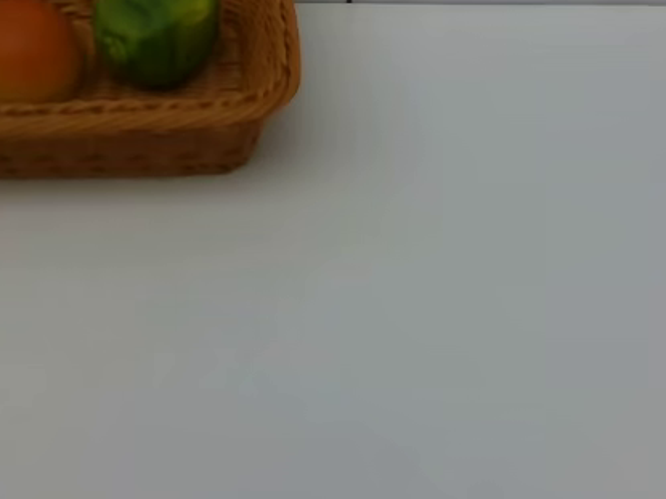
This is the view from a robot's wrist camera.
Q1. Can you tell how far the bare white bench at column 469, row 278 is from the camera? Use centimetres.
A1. about 48.9 cm

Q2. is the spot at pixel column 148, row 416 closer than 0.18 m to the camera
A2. no

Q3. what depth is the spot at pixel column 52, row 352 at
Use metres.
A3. about 0.452 m

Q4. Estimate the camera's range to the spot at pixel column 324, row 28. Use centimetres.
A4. about 63.3 cm

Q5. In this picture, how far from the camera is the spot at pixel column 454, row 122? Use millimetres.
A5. about 573 mm

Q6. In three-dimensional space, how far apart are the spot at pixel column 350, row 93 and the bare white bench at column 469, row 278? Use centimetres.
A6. about 16.0 cm

